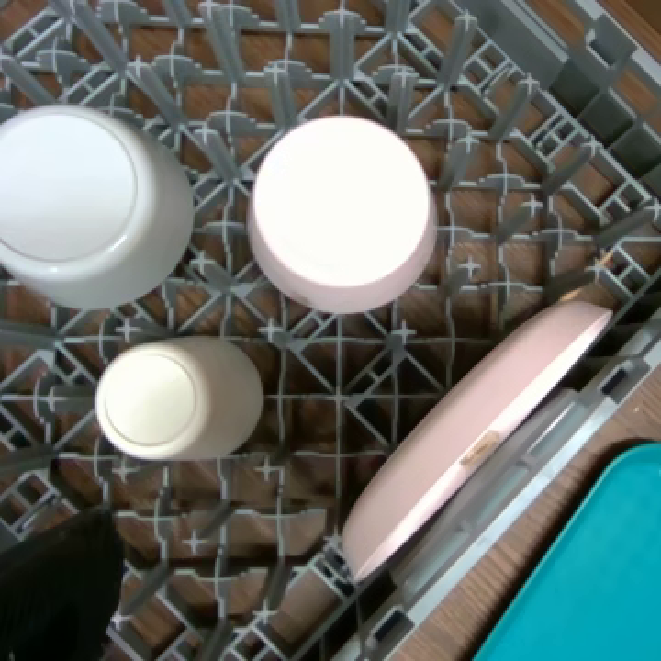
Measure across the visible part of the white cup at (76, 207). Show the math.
Real size ≈ 10.0 cm
Edges: (26, 283), (130, 128)
Size in the image = sqrt((130 - 26)^2 + (283 - 128)^2) = 187 px
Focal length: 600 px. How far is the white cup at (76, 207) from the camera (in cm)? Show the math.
Depth = focal length * real size / size in the image = 600 * 10.0 / 187 = 32.1 cm
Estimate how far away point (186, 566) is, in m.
0.383
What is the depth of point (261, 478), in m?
0.397
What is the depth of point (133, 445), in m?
0.288
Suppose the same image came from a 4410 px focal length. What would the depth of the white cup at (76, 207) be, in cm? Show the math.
Depth = focal length * real size / size in the image = 4410 * 10.0 / 187 = 235.8 cm
